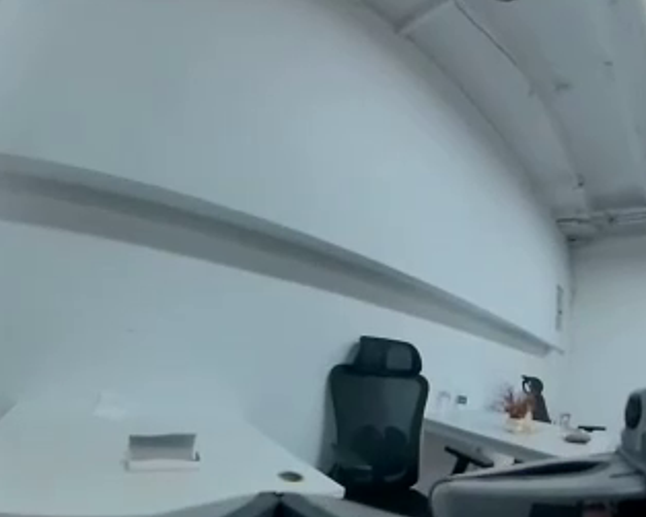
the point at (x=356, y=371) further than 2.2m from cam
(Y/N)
N.
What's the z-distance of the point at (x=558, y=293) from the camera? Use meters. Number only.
3.53
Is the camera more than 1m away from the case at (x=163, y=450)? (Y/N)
N.
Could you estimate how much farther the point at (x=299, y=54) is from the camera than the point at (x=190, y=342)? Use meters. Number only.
0.34
